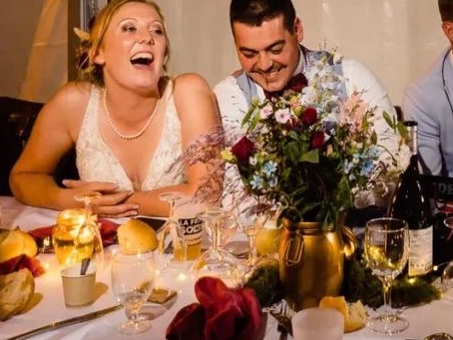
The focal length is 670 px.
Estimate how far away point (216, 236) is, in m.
1.560
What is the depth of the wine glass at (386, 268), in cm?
132.2
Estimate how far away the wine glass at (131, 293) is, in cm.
129.0
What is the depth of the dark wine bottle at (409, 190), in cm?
161.7
